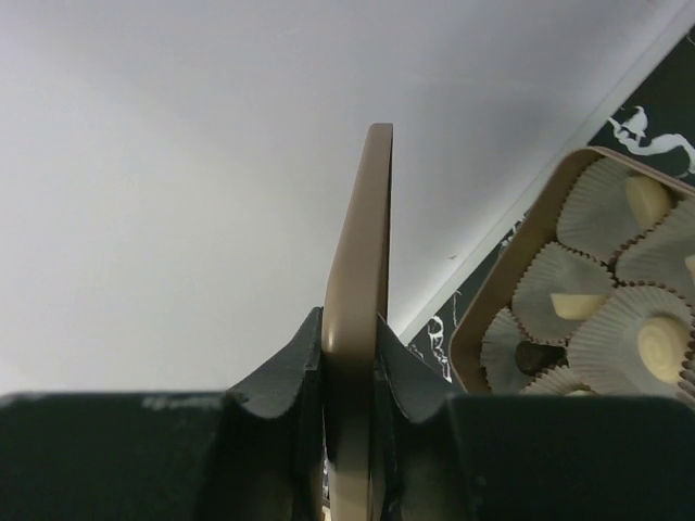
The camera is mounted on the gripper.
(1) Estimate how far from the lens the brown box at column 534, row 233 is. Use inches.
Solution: 11.8
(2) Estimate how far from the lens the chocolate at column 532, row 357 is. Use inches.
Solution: 11.7
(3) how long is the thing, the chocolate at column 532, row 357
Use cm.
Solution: 3.0
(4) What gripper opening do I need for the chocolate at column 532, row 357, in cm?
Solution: 1.9
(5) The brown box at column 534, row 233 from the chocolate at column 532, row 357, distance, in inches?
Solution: 3.4
